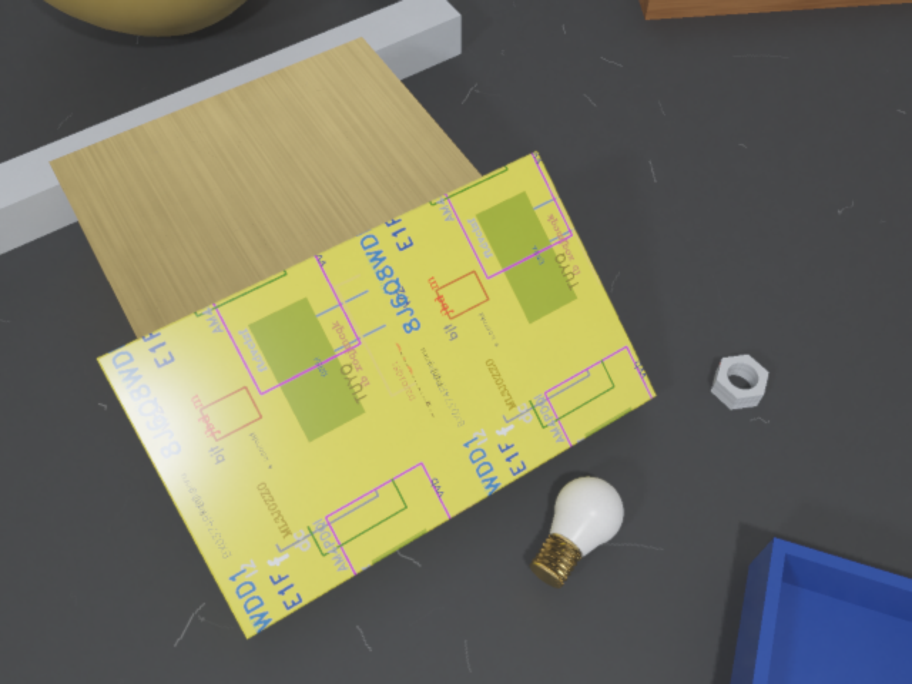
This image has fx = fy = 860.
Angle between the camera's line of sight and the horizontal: 58 deg
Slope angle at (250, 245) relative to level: 0 deg
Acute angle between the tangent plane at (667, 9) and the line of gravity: 0 deg
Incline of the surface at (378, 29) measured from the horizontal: 0 deg
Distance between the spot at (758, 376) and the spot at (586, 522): 86 millimetres
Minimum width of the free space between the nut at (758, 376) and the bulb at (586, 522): 57 millimetres
